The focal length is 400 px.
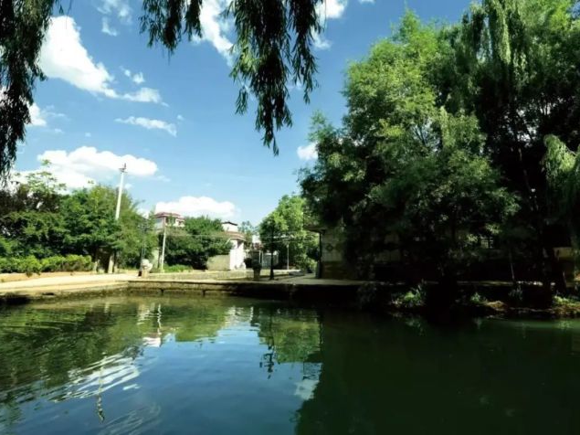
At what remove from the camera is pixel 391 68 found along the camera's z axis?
13.0 m

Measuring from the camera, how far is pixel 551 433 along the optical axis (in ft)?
13.2

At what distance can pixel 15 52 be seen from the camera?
2.28 m

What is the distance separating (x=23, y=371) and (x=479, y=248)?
36.3ft

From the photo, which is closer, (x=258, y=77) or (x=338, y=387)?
(x=258, y=77)

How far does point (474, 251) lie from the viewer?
11347mm

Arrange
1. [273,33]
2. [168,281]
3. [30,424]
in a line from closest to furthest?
[273,33] < [30,424] < [168,281]

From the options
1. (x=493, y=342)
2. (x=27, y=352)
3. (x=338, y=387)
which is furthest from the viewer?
(x=493, y=342)

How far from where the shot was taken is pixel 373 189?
39.1ft

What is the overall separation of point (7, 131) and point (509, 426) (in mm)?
5155

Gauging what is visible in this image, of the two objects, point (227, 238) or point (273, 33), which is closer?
point (273, 33)

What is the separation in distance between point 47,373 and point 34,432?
2.28 meters

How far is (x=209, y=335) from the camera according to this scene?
8926 millimetres

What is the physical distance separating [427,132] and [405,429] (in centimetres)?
1053

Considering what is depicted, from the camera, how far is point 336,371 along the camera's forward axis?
626cm

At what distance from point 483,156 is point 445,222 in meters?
2.80

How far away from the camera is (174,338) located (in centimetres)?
854

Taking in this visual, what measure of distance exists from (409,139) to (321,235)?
386 inches

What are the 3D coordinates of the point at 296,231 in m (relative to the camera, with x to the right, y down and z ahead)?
(0.59, 1.30, 36.56)

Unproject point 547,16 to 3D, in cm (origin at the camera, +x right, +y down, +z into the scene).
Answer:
(782, -608, 1208)

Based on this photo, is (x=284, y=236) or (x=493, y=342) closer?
(x=493, y=342)

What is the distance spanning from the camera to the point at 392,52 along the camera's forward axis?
14.4 meters

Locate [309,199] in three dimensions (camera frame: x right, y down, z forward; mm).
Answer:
(700, -649, 14486)
